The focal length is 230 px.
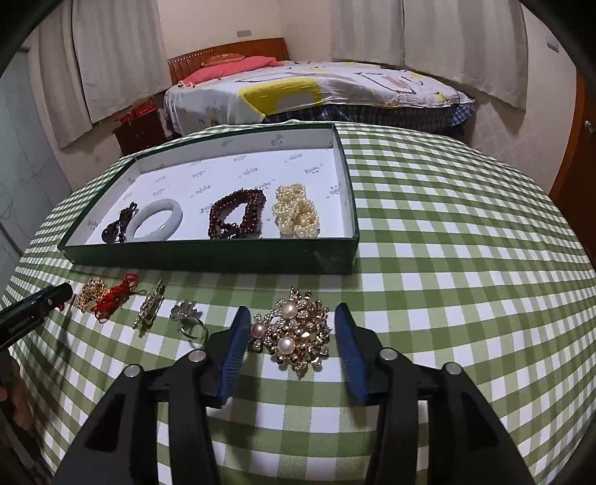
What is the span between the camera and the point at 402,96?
642 mm

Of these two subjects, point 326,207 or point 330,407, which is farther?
point 326,207

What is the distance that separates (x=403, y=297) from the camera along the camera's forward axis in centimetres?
13.7

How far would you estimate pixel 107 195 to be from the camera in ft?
0.84

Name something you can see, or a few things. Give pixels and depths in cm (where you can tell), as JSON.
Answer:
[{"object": "ring", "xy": [189, 321]}, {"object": "bed", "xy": [317, 89], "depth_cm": 48.7}, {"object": "crystal brooch", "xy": [150, 305], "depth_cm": 14.1}, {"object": "white bangle", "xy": [154, 223]}, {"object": "green box", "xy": [209, 257], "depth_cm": 15.0}, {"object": "pearl bracelet", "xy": [295, 214]}]

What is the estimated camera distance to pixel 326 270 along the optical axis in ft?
0.50

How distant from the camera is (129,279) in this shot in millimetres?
151

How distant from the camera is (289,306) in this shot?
0.13 meters

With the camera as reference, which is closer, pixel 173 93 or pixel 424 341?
pixel 424 341

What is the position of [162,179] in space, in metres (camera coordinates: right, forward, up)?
(-0.190, 0.287, 0.112)

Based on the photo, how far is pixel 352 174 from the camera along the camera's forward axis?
239mm

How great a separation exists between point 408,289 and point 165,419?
0.586 feet

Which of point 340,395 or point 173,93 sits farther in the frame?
point 173,93

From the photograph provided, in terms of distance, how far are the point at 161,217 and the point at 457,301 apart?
0.29m

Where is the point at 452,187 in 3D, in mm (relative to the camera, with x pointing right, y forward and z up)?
(194, 216, 82)

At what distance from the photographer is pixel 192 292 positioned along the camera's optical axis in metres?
0.16

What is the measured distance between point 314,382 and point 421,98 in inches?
43.27

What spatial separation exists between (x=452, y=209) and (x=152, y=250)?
10.91 inches
